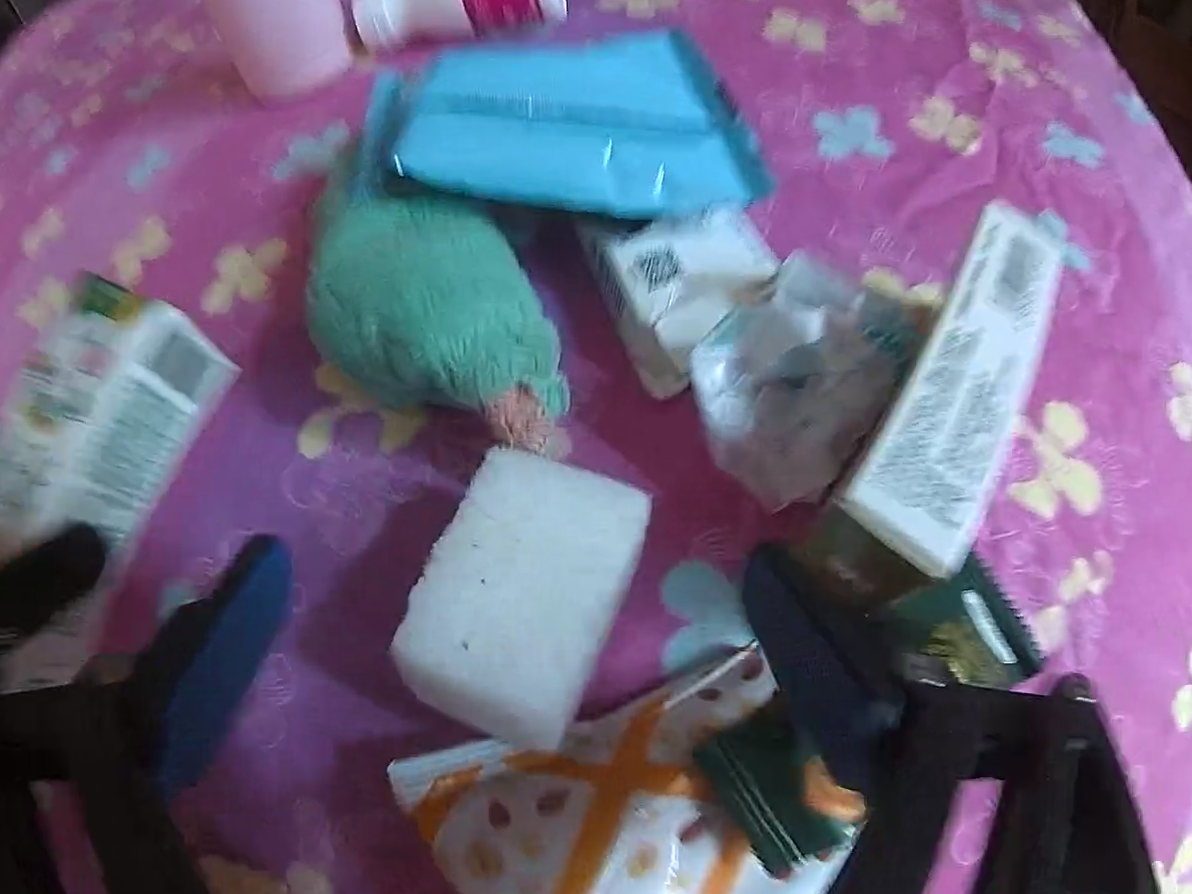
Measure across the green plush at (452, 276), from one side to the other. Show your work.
Actual size ≈ 5.8 cm
Edges: (401, 404), (481, 207)
Apparent size = √((481 - 401)² + (404 - 207)²) = 213 px
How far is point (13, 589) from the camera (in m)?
0.10
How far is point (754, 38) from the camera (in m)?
0.26
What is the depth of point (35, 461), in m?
0.12
